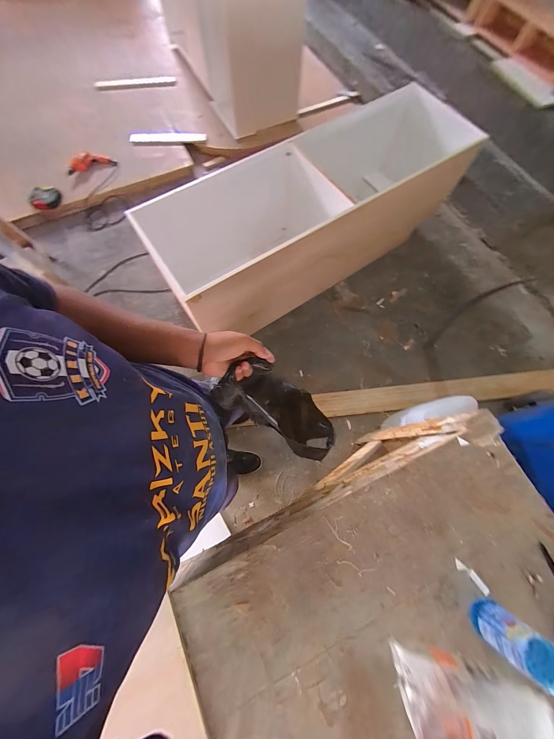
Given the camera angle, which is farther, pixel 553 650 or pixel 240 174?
pixel 240 174

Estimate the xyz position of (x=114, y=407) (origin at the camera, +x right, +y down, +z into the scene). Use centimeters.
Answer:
(-13.5, 3.1, 21.2)

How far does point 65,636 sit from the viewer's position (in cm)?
15.1

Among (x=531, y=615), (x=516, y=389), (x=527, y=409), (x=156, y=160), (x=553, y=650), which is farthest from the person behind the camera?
(x=156, y=160)

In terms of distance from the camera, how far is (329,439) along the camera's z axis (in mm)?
595

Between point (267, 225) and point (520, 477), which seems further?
point (267, 225)

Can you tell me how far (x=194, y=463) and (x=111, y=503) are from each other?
0.441 ft

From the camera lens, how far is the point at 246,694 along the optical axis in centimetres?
42.9

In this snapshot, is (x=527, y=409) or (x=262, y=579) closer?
(x=262, y=579)

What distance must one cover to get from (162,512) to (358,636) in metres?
0.47

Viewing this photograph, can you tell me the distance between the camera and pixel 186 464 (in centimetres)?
30.4

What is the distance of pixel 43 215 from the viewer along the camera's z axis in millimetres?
1761

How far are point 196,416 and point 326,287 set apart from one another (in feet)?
4.78

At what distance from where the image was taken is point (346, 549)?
1.607 feet

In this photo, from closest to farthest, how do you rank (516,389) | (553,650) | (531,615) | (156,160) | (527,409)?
(553,650) < (531,615) < (527,409) < (516,389) < (156,160)

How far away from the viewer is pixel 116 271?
1.71 metres

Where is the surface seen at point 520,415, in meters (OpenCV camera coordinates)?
(1.110, 0.209, 1.165)

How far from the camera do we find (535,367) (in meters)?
1.54

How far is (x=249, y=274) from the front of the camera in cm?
103.9

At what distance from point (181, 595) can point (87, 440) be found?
1.471ft

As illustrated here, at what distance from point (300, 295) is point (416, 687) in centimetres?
141.7

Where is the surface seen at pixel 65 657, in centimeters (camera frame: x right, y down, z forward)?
(-12.5, 17.1, 15.2)

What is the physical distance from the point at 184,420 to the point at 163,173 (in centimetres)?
239.9
